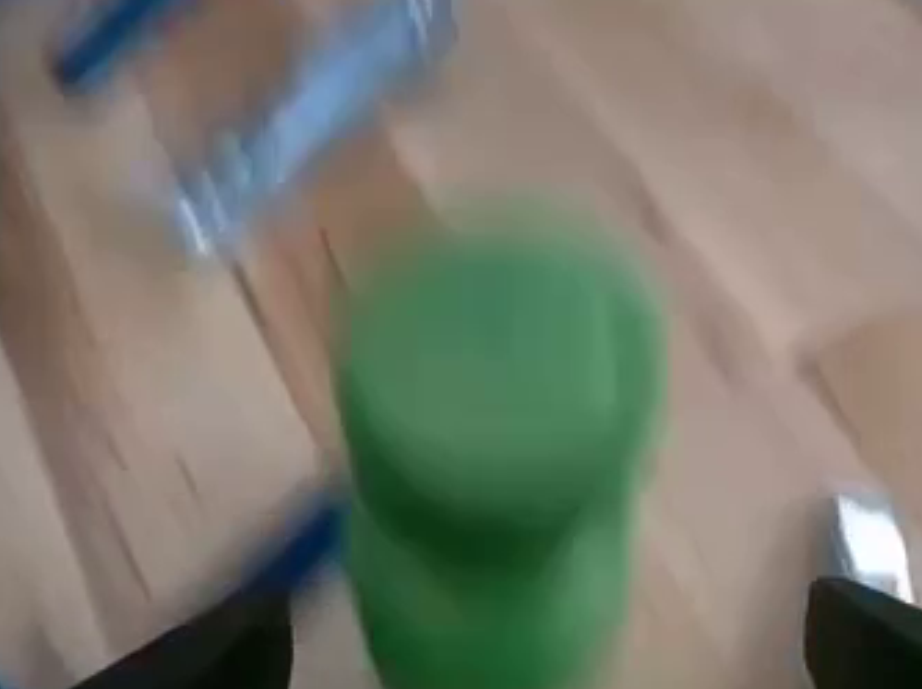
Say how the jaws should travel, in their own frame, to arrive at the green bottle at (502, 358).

Left 0.9 cm, then up 4.1 cm, then back 3.8 cm

